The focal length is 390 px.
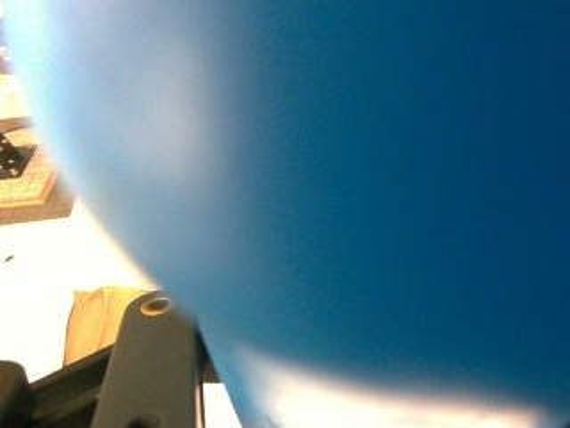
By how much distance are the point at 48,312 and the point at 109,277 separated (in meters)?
0.786

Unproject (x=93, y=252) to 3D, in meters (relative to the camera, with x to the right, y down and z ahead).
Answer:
(-0.583, 0.117, 1.242)

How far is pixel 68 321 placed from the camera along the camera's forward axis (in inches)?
17.04

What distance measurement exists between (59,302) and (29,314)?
0.116ft

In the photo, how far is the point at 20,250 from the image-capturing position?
1282 mm

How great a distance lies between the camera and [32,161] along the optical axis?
1.553 meters

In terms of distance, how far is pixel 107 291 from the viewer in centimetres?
46.3

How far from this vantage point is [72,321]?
1.421 feet

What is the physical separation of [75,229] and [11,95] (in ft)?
3.492

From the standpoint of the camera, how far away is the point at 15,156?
1536 millimetres

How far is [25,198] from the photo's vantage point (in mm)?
1426

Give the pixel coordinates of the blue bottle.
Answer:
[442, 195]

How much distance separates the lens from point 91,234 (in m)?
1.293

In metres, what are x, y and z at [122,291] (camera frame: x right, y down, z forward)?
(-0.186, 0.089, 0.464)

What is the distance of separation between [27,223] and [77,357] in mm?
1145
